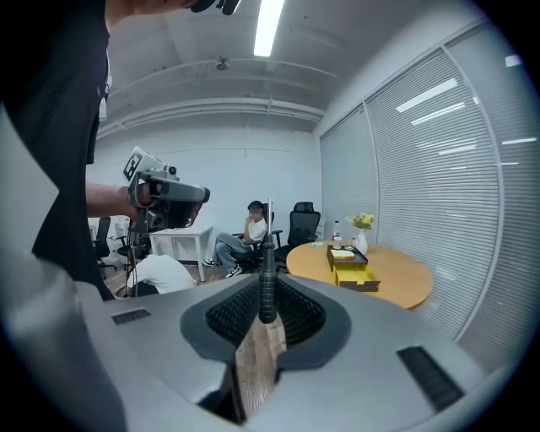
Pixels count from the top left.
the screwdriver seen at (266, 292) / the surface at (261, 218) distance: 6.0 feet
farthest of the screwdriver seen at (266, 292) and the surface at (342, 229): the surface at (342, 229)
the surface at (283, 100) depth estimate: 6.6 feet
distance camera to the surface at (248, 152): 7.3 feet
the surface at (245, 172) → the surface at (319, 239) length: 6.0 feet
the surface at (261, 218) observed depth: 6.3 feet
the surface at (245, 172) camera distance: 7.3 feet
